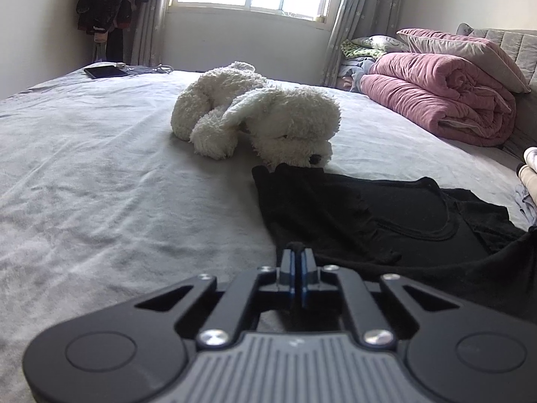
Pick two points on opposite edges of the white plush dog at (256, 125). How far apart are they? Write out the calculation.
Physical size ≈ 19.3 cm
Opposite edges: (196, 124), (338, 128)
Size in pixels = √((338 − 196)² + (128 − 124)²) = 142 px
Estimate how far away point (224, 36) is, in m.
2.06
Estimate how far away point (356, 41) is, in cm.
201.7
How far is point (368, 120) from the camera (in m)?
0.82
